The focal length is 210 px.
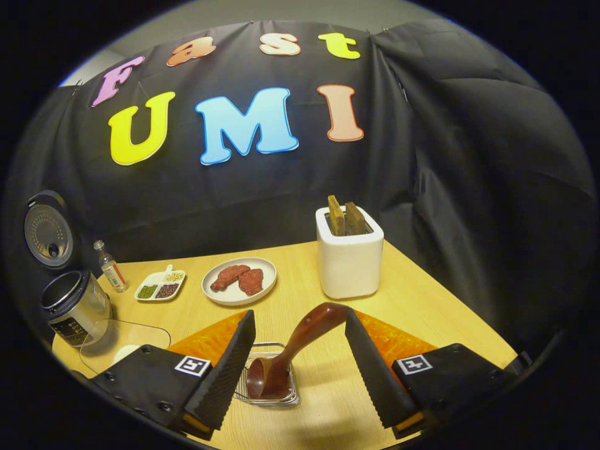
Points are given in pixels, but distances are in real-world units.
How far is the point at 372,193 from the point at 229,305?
747mm

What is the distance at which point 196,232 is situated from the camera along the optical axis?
28.17 inches

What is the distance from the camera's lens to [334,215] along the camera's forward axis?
0.361m

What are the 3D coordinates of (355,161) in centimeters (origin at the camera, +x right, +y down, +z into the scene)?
(23.1, -30.1, 78.1)

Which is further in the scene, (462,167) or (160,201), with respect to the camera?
(160,201)

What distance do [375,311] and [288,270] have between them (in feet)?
0.885

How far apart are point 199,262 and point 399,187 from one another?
0.880 m

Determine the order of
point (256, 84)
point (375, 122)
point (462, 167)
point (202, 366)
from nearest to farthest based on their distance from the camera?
point (202, 366) < point (462, 167) < point (256, 84) < point (375, 122)

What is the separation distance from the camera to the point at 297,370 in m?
0.235

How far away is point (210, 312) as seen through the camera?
1.260ft

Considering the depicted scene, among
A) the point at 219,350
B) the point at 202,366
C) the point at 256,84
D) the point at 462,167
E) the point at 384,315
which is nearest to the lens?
the point at 202,366

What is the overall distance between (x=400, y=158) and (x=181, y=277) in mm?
984

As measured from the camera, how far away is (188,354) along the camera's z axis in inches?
2.74

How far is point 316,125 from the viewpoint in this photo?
700 mm

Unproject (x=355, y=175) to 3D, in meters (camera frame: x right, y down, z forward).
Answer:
(0.235, -0.234, 0.801)

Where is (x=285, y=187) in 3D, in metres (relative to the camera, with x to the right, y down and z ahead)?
(-0.055, -0.162, 0.748)

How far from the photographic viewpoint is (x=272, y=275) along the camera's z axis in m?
0.483

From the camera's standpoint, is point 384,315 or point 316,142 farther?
point 316,142

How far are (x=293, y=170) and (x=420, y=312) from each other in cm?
66.0

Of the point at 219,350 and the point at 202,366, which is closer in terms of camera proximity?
the point at 202,366

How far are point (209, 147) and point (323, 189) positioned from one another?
480 millimetres

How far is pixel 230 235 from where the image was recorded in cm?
75.6

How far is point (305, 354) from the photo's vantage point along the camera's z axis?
267 mm
